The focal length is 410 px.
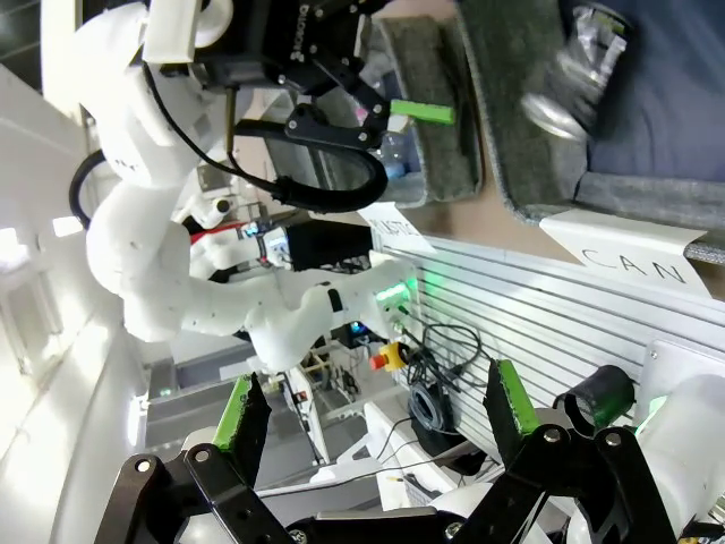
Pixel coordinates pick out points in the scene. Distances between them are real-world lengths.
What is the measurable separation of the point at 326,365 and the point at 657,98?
3362 mm

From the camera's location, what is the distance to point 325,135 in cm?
25.6

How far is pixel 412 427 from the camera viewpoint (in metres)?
1.06

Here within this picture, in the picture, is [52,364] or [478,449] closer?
[478,449]

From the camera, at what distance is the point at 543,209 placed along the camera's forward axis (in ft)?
1.04

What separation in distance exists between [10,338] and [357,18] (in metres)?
2.79

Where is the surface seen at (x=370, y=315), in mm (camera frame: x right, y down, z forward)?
(19, 85, 989)

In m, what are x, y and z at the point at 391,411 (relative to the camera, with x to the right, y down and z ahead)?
(0.082, 0.381, 1.150)

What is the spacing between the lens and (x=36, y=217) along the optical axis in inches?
108.08

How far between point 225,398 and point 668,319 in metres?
4.82

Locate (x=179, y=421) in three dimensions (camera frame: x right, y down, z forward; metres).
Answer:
(-2.054, 1.577, 4.123)

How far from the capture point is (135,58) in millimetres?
202

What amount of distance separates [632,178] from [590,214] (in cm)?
5.7

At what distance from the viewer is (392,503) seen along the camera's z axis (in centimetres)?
117.4

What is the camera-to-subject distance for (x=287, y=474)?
350.2cm

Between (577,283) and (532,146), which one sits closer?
(532,146)

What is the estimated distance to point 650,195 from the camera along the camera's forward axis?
0.26 m

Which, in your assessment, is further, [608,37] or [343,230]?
[343,230]

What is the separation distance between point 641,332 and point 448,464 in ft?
2.05

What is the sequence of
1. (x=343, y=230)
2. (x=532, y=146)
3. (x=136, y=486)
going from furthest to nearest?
(x=343, y=230), (x=532, y=146), (x=136, y=486)

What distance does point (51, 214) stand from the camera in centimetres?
310.6

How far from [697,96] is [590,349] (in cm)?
42.1

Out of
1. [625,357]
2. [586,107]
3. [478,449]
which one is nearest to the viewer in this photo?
[586,107]
